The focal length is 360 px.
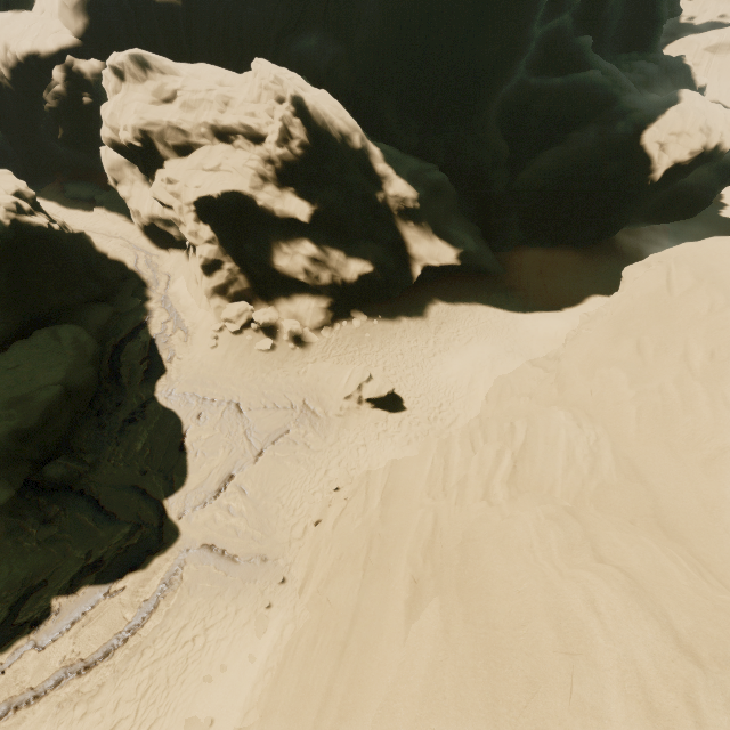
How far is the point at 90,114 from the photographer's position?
26.7 m

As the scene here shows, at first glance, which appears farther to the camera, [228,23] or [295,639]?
[228,23]

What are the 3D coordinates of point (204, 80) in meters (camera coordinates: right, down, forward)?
(-9.35, -16.60, 21.30)

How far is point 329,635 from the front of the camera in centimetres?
1038

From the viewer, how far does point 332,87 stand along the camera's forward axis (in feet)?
89.8

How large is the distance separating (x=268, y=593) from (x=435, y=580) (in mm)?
6406

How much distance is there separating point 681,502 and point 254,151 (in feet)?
79.2

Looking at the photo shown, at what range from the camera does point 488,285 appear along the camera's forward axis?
96.3 feet

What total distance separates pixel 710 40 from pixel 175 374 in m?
82.1

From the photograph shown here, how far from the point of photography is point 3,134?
30703mm

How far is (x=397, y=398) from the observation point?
1992 centimetres

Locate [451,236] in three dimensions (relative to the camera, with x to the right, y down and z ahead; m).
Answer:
(6.34, -9.44, 26.86)

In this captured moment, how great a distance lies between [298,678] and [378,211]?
946 inches

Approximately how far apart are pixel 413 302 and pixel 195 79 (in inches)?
732

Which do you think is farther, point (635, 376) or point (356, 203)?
point (356, 203)

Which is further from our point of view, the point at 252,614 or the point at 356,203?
the point at 356,203

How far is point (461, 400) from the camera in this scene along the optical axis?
20.4 meters

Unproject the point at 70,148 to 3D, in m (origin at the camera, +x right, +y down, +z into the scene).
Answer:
(-23.86, -17.49, 29.53)

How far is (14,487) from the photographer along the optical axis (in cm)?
1322

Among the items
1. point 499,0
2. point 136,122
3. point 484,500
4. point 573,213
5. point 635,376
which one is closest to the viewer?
point 484,500

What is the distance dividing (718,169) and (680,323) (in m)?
27.9

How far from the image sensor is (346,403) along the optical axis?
18469 millimetres

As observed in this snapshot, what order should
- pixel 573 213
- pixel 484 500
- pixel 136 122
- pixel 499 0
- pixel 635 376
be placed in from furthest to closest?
pixel 573 213
pixel 499 0
pixel 136 122
pixel 635 376
pixel 484 500
